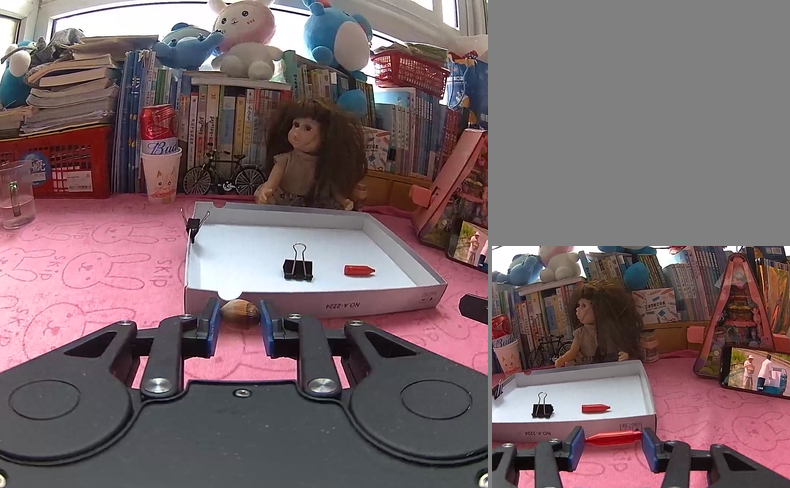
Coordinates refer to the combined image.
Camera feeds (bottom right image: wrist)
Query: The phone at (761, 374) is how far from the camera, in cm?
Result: 34.3 cm
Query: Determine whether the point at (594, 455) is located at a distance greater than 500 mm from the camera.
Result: No
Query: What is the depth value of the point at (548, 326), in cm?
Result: 60.5 cm
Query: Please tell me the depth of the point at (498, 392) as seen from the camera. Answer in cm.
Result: 35.8 cm
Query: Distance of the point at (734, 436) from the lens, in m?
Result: 0.245 m
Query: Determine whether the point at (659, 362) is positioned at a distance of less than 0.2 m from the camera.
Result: No
